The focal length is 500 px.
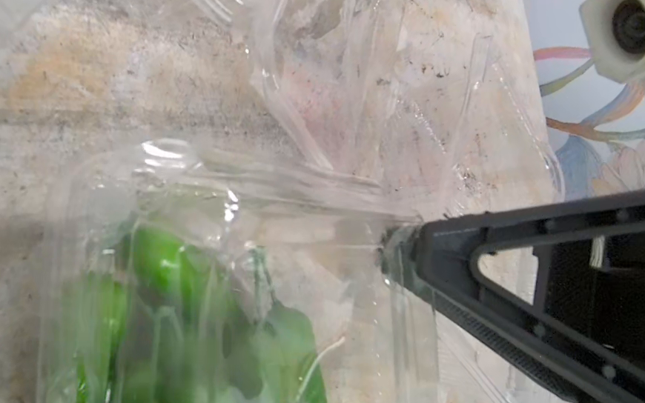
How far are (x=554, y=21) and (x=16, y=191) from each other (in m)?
0.635

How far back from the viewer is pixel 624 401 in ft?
0.477

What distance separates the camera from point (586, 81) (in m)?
0.629

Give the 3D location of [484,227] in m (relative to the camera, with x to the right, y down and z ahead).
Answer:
(0.041, 0.006, 0.152)

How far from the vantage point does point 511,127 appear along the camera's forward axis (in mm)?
497

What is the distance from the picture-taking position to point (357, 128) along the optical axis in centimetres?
30.0

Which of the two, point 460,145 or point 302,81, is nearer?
point 302,81

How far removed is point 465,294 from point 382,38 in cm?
22.0

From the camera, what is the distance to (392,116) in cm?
33.4

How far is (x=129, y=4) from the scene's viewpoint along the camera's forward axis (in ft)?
0.588

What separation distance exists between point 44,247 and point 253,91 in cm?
12.1

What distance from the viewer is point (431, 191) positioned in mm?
364

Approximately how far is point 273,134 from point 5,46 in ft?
0.424

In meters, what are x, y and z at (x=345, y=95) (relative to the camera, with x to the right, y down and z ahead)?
(0.011, -0.058, 0.295)

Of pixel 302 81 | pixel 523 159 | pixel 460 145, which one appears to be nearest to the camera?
pixel 302 81

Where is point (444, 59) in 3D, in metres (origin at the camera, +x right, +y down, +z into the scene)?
(0.086, -0.101, 0.404)

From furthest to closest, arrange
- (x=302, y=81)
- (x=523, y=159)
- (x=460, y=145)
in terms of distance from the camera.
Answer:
(x=523, y=159)
(x=460, y=145)
(x=302, y=81)

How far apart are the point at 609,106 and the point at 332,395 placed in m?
0.498

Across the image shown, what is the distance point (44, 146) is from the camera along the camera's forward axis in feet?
0.486

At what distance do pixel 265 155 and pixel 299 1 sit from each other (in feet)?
0.291

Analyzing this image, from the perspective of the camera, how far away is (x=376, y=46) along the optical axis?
0.327m

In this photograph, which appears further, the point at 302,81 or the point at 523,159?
the point at 523,159
